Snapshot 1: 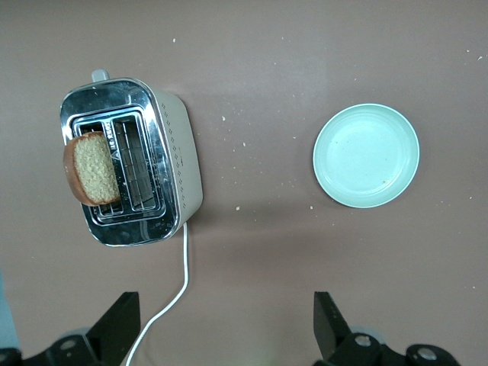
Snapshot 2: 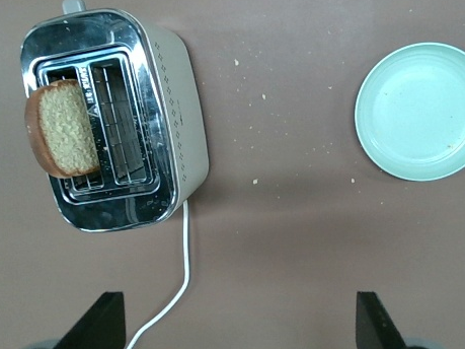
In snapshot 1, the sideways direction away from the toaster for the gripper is right.
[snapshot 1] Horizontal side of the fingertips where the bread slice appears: left
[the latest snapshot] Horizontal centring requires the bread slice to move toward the right.
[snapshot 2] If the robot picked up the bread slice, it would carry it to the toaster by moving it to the right in the frame.
